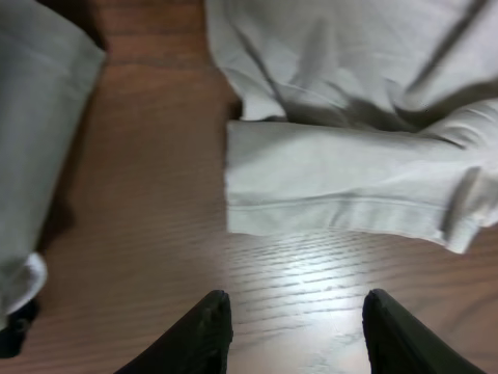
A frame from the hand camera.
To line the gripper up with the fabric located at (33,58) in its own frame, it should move 0.12 m to the left and 0.06 m up.
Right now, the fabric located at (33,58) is 0.16 m from the gripper tips.
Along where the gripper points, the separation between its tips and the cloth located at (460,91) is 0.14 m.
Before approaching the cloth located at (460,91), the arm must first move 0.10 m to the right and 0.03 m up.
